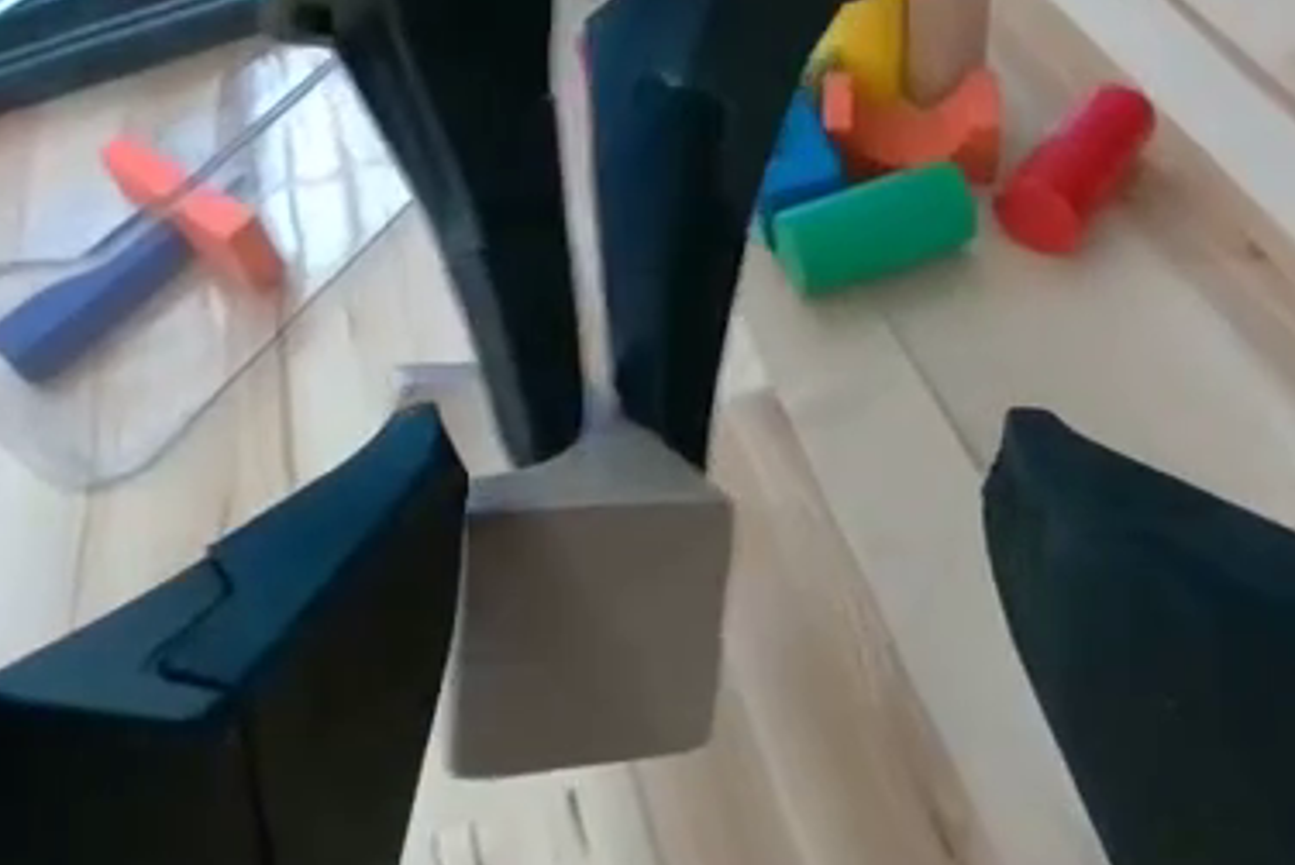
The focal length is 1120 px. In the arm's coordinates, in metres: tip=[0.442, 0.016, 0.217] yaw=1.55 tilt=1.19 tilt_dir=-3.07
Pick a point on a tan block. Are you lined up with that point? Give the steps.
Tan block: pixel (590, 628)
Going straight down, the gripper lands at: (737, 532)
Error right in the picture ≈ -0.016 m
Error up in the picture ≈ -0.007 m
Picture right, in the arm's axes = (cos(yaw), sin(yaw)) = (cos(1.55), sin(1.55)) = (0.021, 1.000)
Picture up, in the arm's axes = (-sin(yaw), cos(yaw)) = (-1.000, 0.021)
Move = error right · picture right + error up · picture up = -0.016 · (0.021, 1.000) + (-0.007) · (-1.000, 0.021) = (0.007, -0.016) m
Target = tip + move = (0.442, 0.016) + (0.007, -0.016) = (0.449, 0.000) m
Length of the move = √(0.007² + (-0.016)²) = 0.017 m
Lined up (within 0.02 m)? 0.017 < 0.02, so yes
